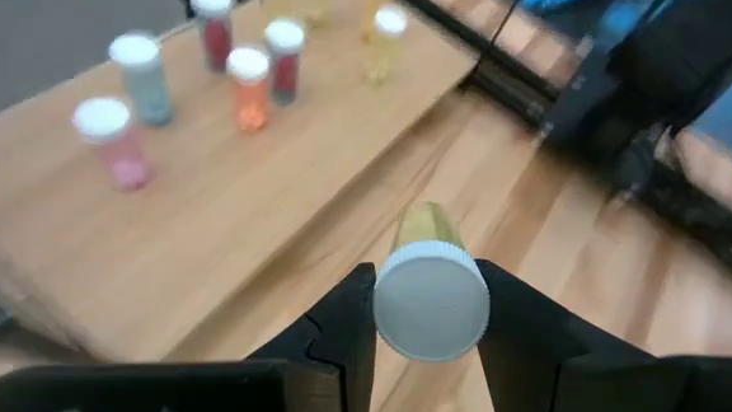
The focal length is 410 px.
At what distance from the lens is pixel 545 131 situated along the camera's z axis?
16.69 inches

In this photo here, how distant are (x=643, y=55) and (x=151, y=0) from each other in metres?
1.762

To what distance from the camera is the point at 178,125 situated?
309 mm

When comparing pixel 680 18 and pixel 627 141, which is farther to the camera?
pixel 627 141

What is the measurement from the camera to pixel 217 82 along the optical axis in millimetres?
336

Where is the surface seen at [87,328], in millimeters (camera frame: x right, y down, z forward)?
(-155, 68, 233)

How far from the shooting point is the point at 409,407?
289mm

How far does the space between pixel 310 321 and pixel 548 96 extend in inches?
18.62

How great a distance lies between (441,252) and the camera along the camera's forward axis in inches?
3.46

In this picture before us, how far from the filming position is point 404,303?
8.8 centimetres

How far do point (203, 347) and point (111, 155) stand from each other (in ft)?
0.448

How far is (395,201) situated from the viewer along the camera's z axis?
371 mm

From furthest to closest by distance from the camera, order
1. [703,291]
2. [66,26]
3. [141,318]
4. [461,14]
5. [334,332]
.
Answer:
[66,26], [461,14], [703,291], [141,318], [334,332]

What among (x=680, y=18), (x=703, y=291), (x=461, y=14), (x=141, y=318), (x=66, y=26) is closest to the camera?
(x=141, y=318)

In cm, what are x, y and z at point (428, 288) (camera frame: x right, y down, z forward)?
(1.4, 1.7, 8.7)

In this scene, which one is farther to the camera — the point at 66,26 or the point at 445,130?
the point at 66,26

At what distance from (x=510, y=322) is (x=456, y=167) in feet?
1.113

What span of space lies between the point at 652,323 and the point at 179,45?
1.582 feet

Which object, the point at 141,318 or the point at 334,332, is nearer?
the point at 334,332

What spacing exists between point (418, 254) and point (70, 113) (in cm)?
31.1

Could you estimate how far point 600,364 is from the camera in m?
0.055

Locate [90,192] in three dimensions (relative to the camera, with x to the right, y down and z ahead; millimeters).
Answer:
(-178, -9, 272)

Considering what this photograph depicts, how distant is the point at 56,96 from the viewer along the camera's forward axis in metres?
0.300
